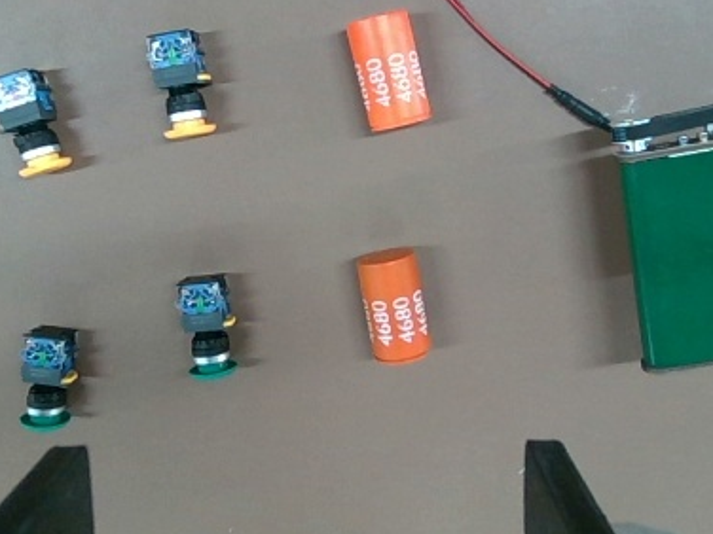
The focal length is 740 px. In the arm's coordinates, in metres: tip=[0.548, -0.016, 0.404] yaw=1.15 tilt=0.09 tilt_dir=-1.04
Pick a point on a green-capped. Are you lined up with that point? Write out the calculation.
Green-capped: at (205, 320)
Spot straight below the gripper: (372, 177)
Gap right in the image ≈ -0.128 m
Gap up in the image ≈ -0.106 m
Image right, in the arm's axes = (cos(yaw), sin(yaw)) = (cos(1.15), sin(1.15)) = (0.408, 0.913)
Image up, in the arm's axes = (-sin(yaw), cos(yaw)) = (-0.913, 0.408)
Move = gap right · image right + gap up · image up = -0.128 · (0.408, 0.913) + (-0.106) · (-0.913, 0.408) = (0.045, -0.160) m
Target = tip + move = (0.548, -0.016) + (0.045, -0.160) = (0.593, -0.176) m
Length of the move = √(0.045² + (-0.160)²) = 0.166 m
Lined up (within 0.02 m)? 0.166 ≥ 0.02, so no
